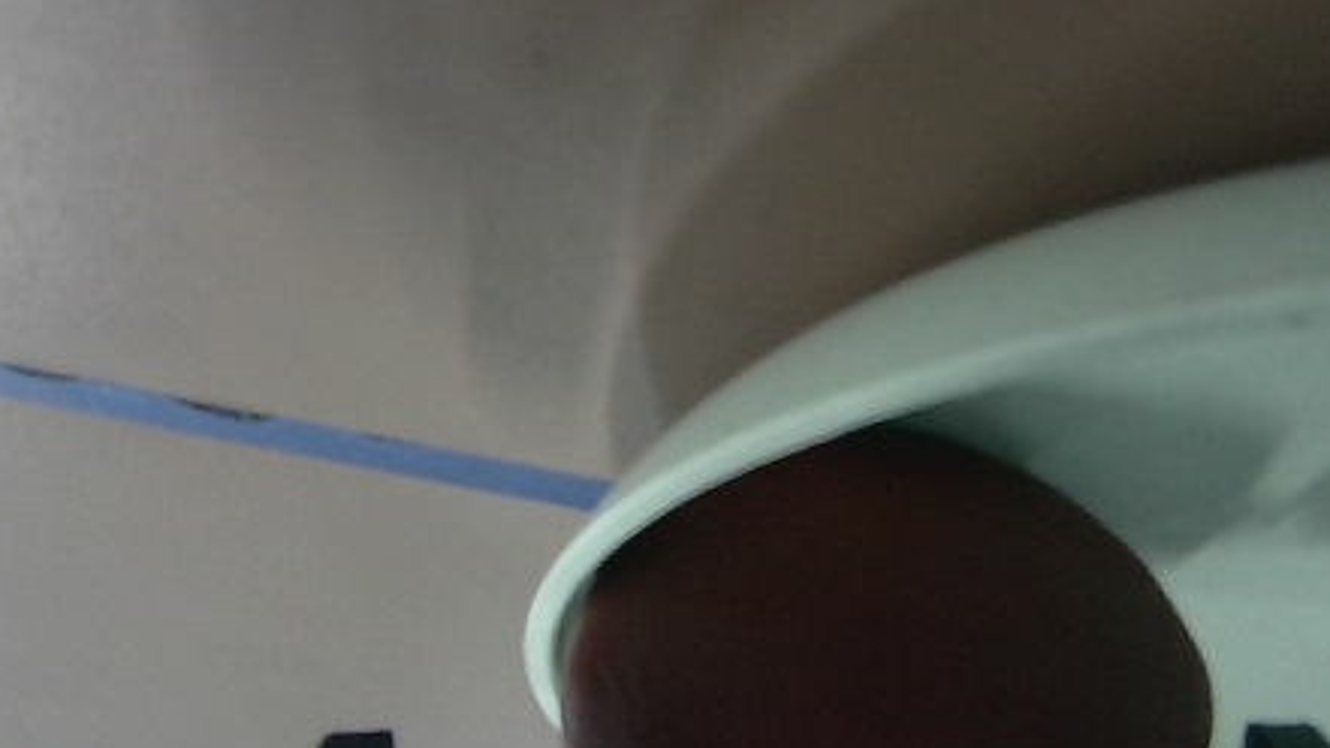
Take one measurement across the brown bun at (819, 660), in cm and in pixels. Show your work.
Physical size ≈ 6.1 cm
Opposite edges: (565, 660), (1201, 660)
Size in pixels = 1201 - 565 = 636 px
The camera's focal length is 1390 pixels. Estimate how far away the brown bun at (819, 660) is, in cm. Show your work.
Depth = focal length × physical size / size in pixels = 1390 × 6.1 / 636 = 13.3 cm
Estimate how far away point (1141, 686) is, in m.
0.129
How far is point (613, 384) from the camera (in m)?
0.153
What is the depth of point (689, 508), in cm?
13.2
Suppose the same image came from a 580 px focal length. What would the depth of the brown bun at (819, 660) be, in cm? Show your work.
Depth = focal length × physical size / size in pixels = 580 × 6.1 / 636 = 5.6 cm
